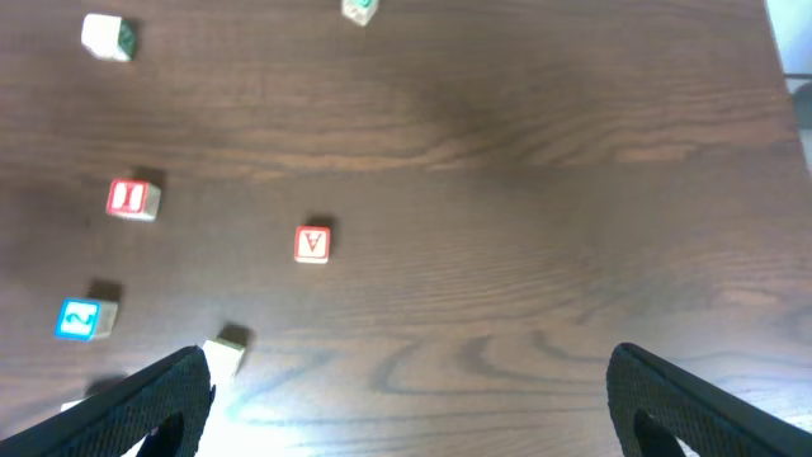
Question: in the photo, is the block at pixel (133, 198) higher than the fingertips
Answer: Yes.

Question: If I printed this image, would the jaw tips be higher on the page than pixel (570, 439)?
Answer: Yes.

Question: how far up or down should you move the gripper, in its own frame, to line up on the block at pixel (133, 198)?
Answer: Down by 5.9 cm.

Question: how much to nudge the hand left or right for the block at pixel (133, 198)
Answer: Left by 24.4 cm.

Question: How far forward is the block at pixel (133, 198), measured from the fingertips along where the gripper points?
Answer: 27.2 cm.

